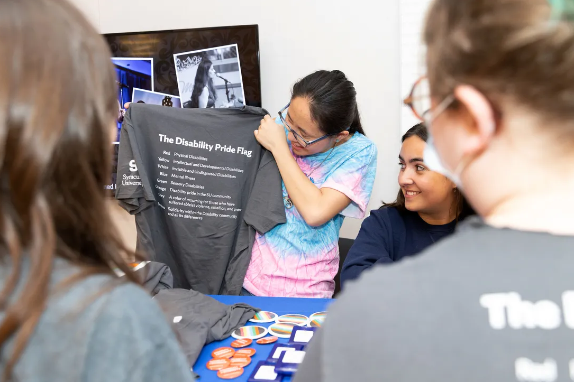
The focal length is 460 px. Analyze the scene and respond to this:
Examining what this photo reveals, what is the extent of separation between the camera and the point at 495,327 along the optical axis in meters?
0.43

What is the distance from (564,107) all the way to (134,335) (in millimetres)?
499

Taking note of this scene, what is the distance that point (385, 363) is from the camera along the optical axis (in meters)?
0.44

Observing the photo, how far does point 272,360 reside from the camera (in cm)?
121

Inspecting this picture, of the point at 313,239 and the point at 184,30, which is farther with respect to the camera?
the point at 184,30

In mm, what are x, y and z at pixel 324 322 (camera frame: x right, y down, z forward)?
(38, 134, 471)

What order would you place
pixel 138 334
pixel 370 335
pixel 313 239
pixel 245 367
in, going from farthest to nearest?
pixel 313 239 → pixel 245 367 → pixel 138 334 → pixel 370 335

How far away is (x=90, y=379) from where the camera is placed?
51 centimetres

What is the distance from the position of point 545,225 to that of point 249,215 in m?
1.52

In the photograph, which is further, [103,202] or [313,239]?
[313,239]

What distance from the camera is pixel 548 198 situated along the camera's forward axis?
453 millimetres

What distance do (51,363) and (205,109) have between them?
64.2 inches

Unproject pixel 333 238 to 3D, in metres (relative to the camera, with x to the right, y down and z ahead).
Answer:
(0.20, 0.20, 1.94)

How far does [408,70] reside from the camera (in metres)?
2.81

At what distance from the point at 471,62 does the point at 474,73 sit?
0.01 m

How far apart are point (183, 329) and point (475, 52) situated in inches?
44.2

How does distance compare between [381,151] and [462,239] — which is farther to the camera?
[381,151]

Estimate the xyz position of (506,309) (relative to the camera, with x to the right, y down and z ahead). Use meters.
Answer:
(0.20, 0.11, 0.42)

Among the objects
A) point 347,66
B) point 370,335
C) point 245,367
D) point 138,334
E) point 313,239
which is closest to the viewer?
point 370,335

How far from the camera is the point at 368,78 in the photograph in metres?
2.91

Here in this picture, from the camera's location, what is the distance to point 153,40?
9.92ft

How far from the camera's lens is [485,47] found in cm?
43

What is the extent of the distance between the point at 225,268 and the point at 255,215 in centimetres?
28
